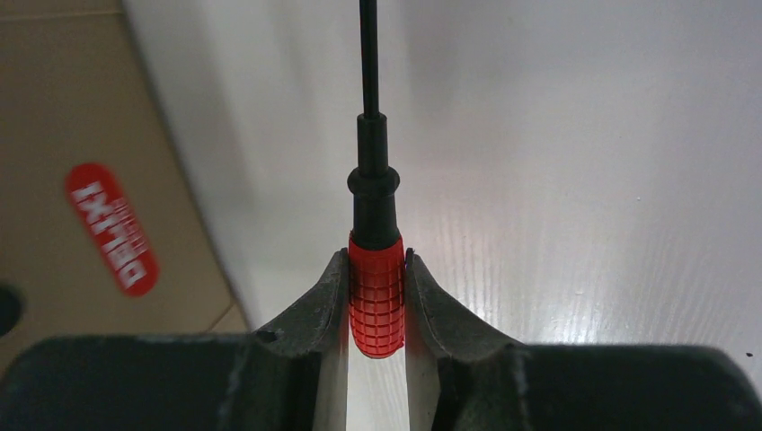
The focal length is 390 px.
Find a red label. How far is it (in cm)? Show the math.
Location: (99, 201)
Edges: (78, 165), (149, 289)
Apparent size = sqrt((149 - 78)^2 + (289 - 165)^2) = 143 px
Physical size ≈ 7.7 cm
Depth = focal length * physical size / apparent size = 390 * 7.7 / 143 = 21.0 cm
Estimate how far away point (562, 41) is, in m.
0.153
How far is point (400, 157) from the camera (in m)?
0.201
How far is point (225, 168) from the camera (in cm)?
24.3
